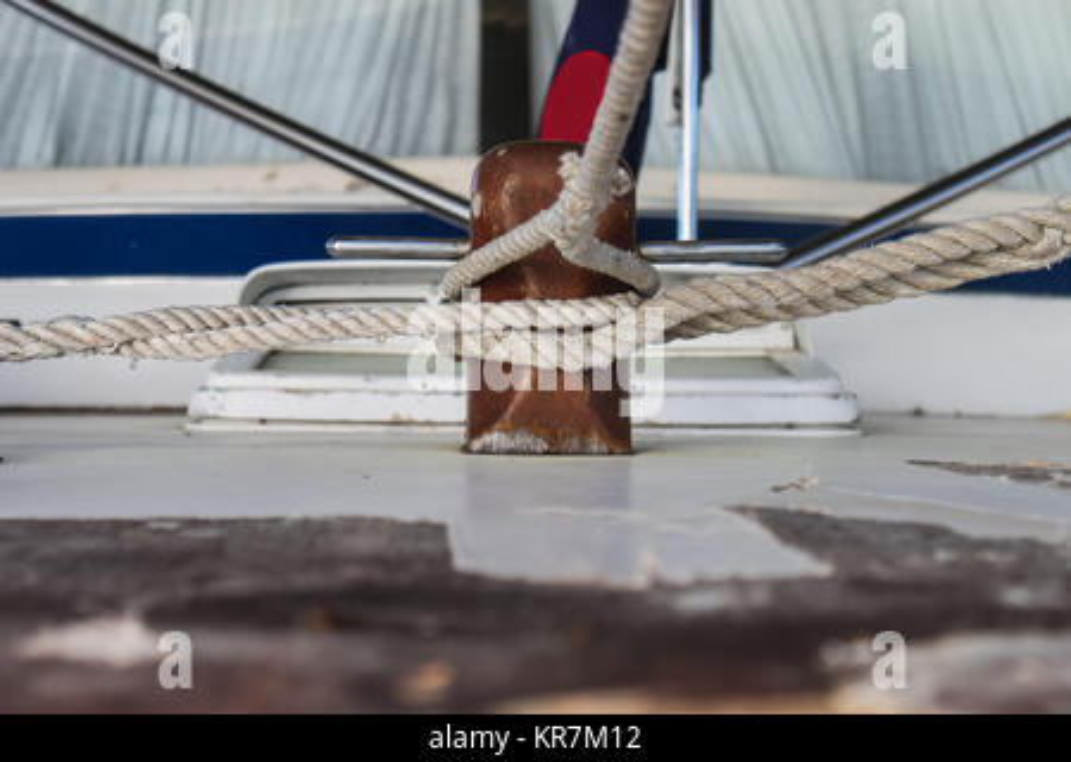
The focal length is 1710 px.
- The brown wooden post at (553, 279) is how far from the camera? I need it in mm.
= 1007
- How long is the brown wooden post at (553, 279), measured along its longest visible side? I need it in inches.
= 7.3
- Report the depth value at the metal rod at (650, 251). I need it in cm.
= 111.4
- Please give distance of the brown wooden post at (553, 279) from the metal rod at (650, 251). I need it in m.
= 0.127
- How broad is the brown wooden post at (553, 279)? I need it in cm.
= 8.6
